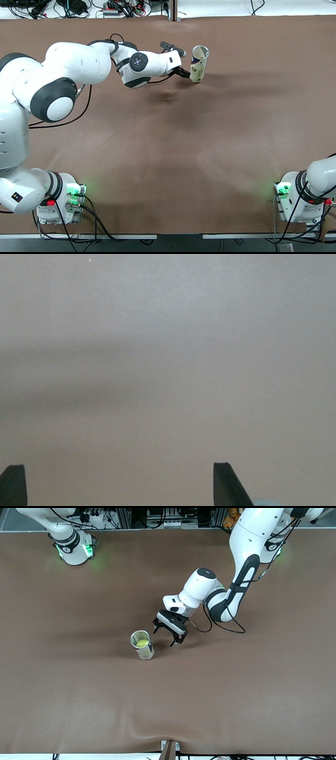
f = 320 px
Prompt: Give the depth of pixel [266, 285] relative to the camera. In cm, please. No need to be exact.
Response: 65 centimeters.

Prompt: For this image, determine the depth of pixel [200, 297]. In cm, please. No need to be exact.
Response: 64 centimeters.

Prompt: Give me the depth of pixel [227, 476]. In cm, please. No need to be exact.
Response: 14 centimeters.

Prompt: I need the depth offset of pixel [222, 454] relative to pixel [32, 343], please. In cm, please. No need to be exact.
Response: 10 centimeters.

